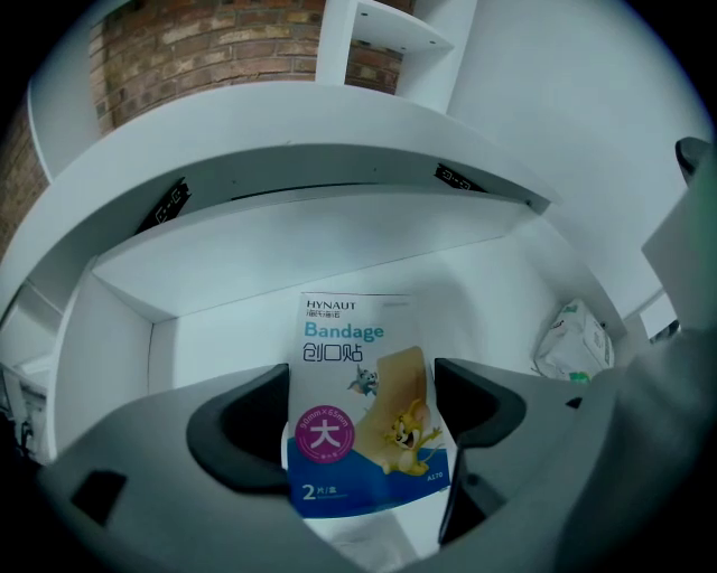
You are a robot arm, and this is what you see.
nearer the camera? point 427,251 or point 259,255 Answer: Point 259,255
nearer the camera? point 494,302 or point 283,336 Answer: Point 283,336
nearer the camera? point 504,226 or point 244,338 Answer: Point 244,338
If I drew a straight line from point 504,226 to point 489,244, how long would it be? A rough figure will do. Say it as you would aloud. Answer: Forty-six millimetres
